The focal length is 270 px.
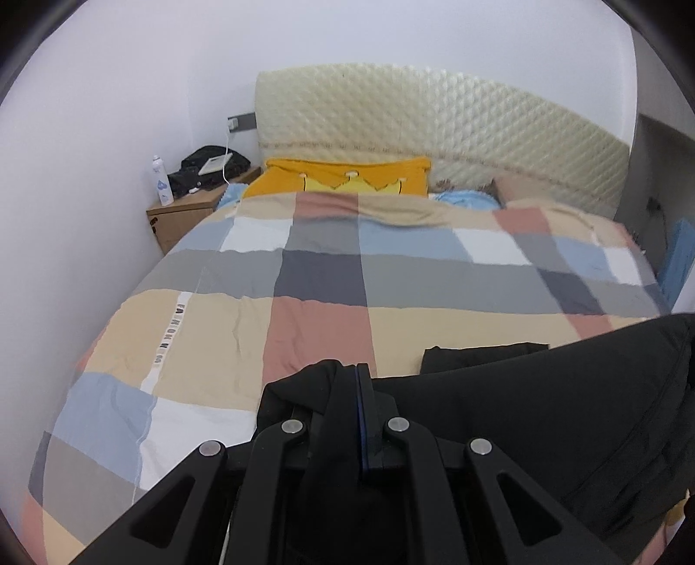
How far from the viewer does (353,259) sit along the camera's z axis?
58.2 centimetres

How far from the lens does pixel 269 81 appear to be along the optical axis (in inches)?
30.19

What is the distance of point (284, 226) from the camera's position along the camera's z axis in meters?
0.68

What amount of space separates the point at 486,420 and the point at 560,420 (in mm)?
68

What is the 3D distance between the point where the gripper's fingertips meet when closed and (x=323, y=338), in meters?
0.30

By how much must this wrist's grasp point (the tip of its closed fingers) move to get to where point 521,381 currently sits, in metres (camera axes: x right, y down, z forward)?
(0.122, 0.018, 0.018)

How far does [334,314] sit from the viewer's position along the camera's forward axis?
1.525ft

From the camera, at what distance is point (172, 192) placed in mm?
901

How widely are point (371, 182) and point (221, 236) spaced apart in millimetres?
475

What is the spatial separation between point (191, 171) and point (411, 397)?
1.30 metres

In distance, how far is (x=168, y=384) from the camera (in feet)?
1.13

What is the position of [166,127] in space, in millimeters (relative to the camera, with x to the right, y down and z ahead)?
(-860, -852, 855)

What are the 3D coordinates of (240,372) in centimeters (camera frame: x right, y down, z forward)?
(-15.6, 10.3, 37.0)

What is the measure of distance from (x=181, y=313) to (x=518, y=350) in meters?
0.60

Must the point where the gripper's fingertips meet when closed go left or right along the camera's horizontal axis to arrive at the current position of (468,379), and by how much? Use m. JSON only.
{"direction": "right", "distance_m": 0.078}

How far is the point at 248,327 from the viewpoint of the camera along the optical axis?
437 millimetres

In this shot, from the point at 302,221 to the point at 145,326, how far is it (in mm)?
474

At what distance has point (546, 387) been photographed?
0.476ft

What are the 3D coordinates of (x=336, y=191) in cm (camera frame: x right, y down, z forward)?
(-2.4, -33.0, 73.1)

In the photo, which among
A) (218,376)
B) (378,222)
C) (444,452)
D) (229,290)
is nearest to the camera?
(444,452)

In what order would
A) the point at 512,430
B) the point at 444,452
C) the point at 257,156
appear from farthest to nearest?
the point at 257,156 → the point at 512,430 → the point at 444,452

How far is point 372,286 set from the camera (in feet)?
1.70

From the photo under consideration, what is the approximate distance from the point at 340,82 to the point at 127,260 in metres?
1.12

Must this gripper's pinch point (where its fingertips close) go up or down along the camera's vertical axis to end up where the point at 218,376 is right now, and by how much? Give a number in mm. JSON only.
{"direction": "down", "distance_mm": 75}

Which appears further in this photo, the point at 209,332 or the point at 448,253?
the point at 448,253

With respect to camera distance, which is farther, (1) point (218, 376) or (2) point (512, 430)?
(1) point (218, 376)

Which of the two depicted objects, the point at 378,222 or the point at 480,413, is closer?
the point at 480,413
